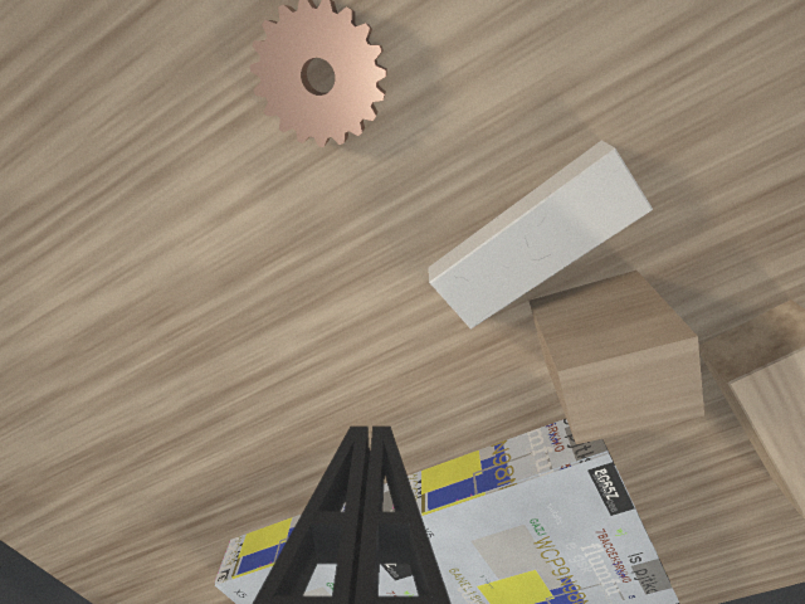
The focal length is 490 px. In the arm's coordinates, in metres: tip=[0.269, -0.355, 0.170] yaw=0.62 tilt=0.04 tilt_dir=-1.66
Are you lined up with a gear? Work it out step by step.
Gear: at (293, 63)
Where the gripper would land: (392, 268)
Gap right in the picture ≈ -0.031 m
Gap up in the picture ≈ 0.081 m
Picture right, in the arm's axes = (cos(yaw), sin(yaw)) = (cos(0.62), sin(0.62)) = (0.814, 0.581)
Picture up, in the arm's axes = (-sin(yaw), cos(yaw)) = (-0.581, 0.814)
Move = gap right × picture right + gap up × picture up = -0.031 × (0.814, 0.581) + 0.081 × (-0.581, 0.814) = (-0.072, 0.048) m
Target = tip + move = (0.269, -0.355) + (-0.072, 0.048) = (0.197, -0.307) m
Distance to move = √((-0.072)² + 0.048²) = 0.087 m
Lined up (within 0.02 m)? 0.087 ≥ 0.02, so no
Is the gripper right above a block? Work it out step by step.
Block: at (540, 234)
Where the gripper would land: (392, 268)
Gap right in the picture ≈ 0.057 m
Gap up in the picture ≈ 0.022 m
Picture right, in the arm's axes = (cos(yaw), sin(yaw)) = (cos(0.62), sin(0.62)) = (0.814, 0.581)
Picture up, in the arm's axes = (-sin(yaw), cos(yaw)) = (-0.581, 0.814)
Move = gap right × picture right + gap up × picture up = 0.057 × (0.814, 0.581) + 0.022 × (-0.581, 0.814) = (0.034, 0.051) m
Target = tip + move = (0.269, -0.355) + (0.034, 0.051) = (0.303, -0.304) m
Distance to move = √(0.034² + 0.051²) = 0.061 m
Lined up (within 0.02 m)? 0.061 ≥ 0.02, so no
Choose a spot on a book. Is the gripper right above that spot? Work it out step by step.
Book: at (503, 531)
Where the gripper would land: (392, 268)
Gap right in the picture ≈ 0.055 m
Gap up in the picture ≈ -0.134 m
Picture right, in the arm's axes = (cos(yaw), sin(yaw)) = (cos(0.62), sin(0.62)) = (0.814, 0.581)
Picture up, in the arm's axes = (-sin(yaw), cos(yaw)) = (-0.581, 0.814)
Move = gap right × picture right + gap up × picture up = 0.055 × (0.814, 0.581) + (-0.134) × (-0.581, 0.814) = (0.123, -0.077) m
Target = tip + move = (0.269, -0.355) + (0.123, -0.077) = (0.392, -0.432) m
Distance to move = √(0.123² + (-0.077)²) = 0.145 m
Lined up (within 0.02 m)? 0.145 ≥ 0.02, so no
